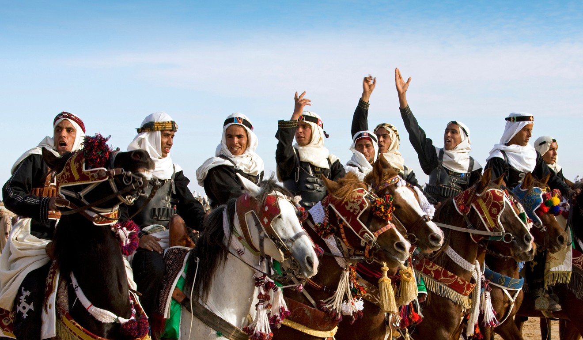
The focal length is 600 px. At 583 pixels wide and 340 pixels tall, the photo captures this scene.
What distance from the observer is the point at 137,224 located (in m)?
5.91

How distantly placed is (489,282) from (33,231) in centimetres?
543

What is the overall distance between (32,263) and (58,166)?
825 mm

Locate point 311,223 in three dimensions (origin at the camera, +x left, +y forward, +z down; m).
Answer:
(-0.19, 5.72, 0.51)

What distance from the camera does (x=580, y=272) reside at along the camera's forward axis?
8.29 metres

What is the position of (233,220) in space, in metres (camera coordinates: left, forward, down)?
(0.47, 4.90, 0.41)

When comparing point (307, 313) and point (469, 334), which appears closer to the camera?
point (307, 313)

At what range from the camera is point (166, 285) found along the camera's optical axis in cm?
496

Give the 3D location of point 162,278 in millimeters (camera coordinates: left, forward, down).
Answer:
(1079, 5039, 909)

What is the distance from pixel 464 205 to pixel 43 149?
4.79 metres

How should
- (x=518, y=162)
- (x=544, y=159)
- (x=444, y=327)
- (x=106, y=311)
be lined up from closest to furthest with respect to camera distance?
(x=106, y=311) → (x=444, y=327) → (x=518, y=162) → (x=544, y=159)

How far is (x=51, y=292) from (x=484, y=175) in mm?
4834

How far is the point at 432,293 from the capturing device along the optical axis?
262 inches

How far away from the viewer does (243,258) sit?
4805mm

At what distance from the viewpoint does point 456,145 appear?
9.38 meters

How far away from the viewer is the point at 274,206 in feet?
15.1

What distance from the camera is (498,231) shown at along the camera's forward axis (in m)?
6.86

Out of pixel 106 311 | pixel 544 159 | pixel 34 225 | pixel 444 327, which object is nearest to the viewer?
pixel 106 311

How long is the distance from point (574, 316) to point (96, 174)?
6.99 metres

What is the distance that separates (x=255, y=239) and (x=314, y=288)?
107cm

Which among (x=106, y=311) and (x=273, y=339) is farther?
(x=273, y=339)

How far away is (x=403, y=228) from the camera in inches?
226

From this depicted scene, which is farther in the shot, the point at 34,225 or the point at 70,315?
the point at 34,225
